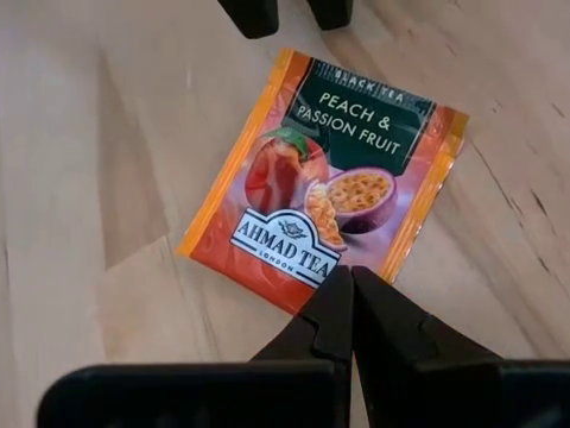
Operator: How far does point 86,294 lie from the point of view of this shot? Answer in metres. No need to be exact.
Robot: Roughly 0.13 m
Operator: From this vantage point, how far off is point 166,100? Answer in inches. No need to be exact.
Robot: Roughly 6 in
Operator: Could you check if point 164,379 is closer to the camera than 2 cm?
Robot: No
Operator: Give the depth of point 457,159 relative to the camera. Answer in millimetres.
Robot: Roughly 96 mm
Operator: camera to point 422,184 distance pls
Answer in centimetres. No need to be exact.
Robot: Roughly 10 cm
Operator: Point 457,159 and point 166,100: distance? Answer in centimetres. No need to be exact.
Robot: Roughly 10 cm
